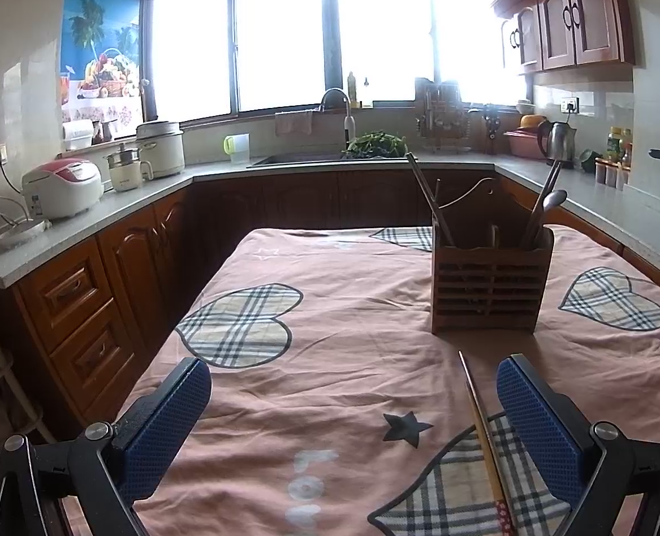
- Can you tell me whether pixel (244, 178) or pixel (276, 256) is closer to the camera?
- Between pixel (244, 178) and pixel (276, 256), the one more in the foreground is pixel (276, 256).
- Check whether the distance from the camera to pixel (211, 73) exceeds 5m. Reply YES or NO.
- NO
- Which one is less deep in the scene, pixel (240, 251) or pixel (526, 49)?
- Between pixel (240, 251) and pixel (526, 49), the one that comes first in depth is pixel (240, 251).
